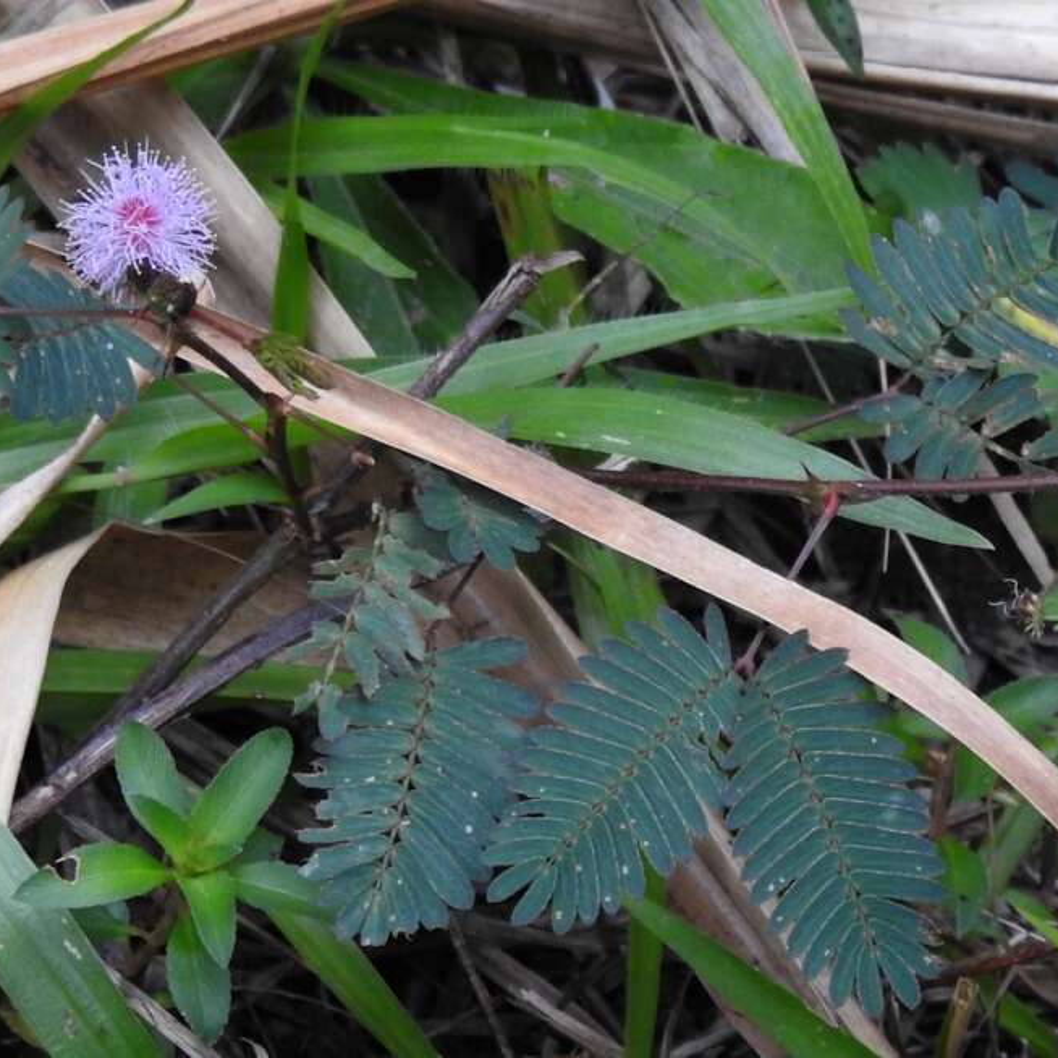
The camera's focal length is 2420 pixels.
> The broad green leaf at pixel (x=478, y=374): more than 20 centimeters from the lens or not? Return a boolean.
true
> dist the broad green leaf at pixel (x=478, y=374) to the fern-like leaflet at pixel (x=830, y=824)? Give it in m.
0.093
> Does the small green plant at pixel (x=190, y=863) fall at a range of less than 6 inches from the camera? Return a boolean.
false
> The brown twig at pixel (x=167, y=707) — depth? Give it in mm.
327
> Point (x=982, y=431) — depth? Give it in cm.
33.1
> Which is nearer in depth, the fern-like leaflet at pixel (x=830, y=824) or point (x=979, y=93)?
fern-like leaflet at pixel (x=830, y=824)
